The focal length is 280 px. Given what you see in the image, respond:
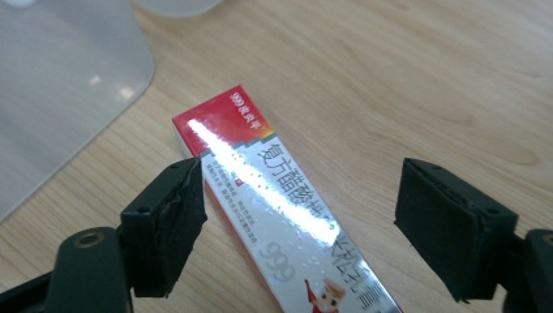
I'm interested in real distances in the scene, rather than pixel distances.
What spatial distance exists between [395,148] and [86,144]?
176 mm

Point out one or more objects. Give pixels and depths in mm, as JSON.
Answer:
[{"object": "box", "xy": [59, 84], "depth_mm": 169}]

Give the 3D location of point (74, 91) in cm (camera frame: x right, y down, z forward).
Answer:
(-12.0, -3.8, 16.8)

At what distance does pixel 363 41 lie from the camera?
7.61 inches

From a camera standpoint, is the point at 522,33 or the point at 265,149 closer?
the point at 265,149

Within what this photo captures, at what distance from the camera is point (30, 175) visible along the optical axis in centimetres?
14.9

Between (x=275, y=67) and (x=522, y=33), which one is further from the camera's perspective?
(x=522, y=33)

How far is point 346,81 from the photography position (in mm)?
181

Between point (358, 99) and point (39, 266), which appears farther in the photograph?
point (358, 99)

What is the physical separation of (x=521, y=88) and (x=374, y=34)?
10.2cm

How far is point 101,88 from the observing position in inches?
6.68

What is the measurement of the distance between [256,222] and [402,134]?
0.337 ft

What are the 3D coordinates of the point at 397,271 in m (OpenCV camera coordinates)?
(0.061, 0.058, 0.141)

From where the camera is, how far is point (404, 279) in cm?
14.0

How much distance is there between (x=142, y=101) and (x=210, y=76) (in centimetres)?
4.3

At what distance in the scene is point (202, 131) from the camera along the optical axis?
146 millimetres

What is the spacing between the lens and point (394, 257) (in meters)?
0.144

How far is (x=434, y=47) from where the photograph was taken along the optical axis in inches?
7.68
